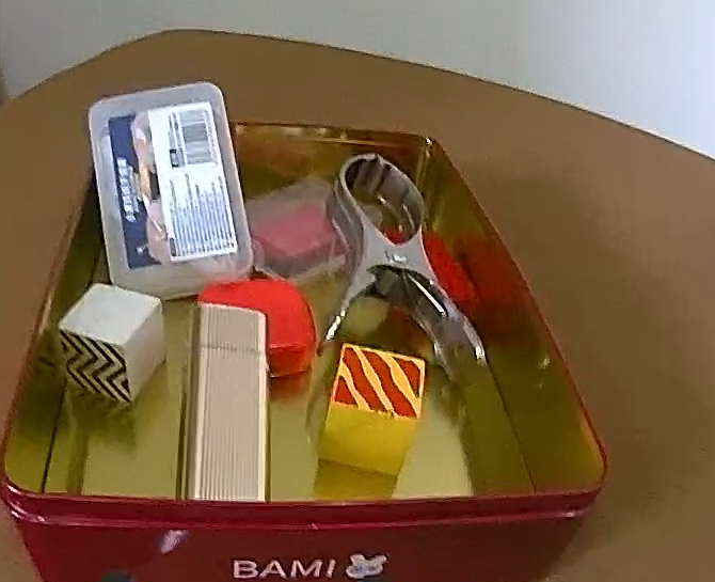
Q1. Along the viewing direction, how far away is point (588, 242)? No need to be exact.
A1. Estimated at 393 mm.

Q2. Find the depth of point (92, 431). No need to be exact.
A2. 226 mm, roughly.

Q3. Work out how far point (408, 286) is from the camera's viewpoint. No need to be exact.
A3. Approximately 282 mm.

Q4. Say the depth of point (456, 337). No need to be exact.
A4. About 273 mm from the camera.

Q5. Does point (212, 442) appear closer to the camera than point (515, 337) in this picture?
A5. Yes.

